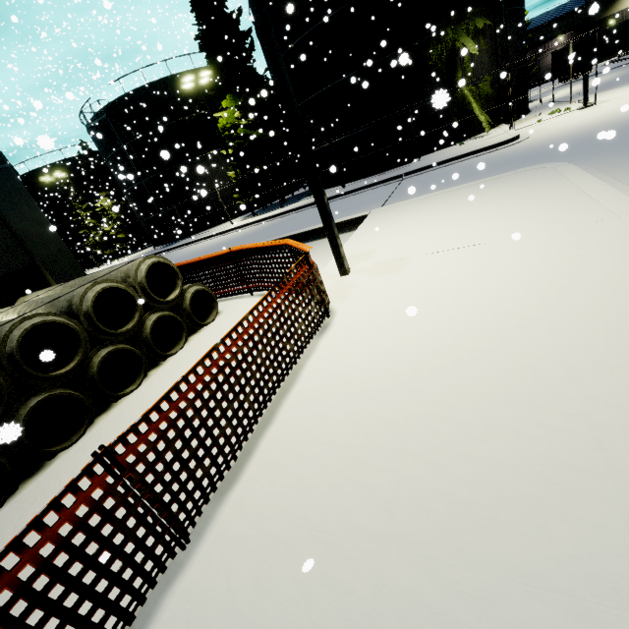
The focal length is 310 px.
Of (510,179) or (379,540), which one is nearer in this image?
(379,540)

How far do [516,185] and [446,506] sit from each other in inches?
328

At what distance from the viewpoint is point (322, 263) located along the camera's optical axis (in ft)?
29.2

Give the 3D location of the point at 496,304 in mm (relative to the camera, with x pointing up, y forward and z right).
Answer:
(124, 3768, 2184)

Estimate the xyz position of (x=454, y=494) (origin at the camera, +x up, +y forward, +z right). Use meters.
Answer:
(-1.20, 2.10, 0.93)

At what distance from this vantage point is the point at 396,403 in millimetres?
2961

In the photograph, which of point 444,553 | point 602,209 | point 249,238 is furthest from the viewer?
point 249,238

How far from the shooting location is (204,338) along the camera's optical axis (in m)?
6.45

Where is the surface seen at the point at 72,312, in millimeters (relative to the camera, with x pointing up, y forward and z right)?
(39, 5047, -3888)

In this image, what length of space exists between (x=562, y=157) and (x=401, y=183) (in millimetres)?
7234

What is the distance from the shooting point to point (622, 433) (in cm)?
206

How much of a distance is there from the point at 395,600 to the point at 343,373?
6.87 ft

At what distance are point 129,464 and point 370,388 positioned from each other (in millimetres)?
2156

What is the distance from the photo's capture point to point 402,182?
52.3ft

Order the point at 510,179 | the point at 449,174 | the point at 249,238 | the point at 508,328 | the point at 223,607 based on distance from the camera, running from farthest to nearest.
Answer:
the point at 249,238 → the point at 449,174 → the point at 510,179 → the point at 508,328 → the point at 223,607

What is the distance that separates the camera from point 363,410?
3018 mm

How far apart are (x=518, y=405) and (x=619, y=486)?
0.74 metres

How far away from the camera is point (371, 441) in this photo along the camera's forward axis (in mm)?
2693

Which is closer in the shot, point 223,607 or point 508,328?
point 223,607

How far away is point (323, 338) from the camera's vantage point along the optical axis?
14.6ft

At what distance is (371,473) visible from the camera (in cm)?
245

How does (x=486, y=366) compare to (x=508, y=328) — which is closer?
(x=486, y=366)

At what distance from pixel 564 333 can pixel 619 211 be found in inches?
127
